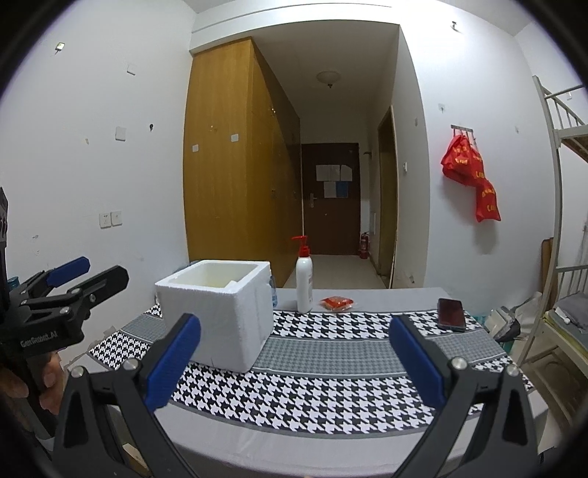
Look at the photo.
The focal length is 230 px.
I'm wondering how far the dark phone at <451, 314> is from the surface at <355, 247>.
Around 3.67 m.
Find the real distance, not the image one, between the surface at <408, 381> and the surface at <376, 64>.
Straight line: 2.70 m.
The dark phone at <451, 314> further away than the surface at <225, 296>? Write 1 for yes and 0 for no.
1
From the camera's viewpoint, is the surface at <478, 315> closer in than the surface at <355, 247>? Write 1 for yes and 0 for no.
1
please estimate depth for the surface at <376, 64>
It's 1.68 m away.
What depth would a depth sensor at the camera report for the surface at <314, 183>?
Its depth is about 3.94 m.
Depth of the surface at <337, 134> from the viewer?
Looks like 3.65 m.
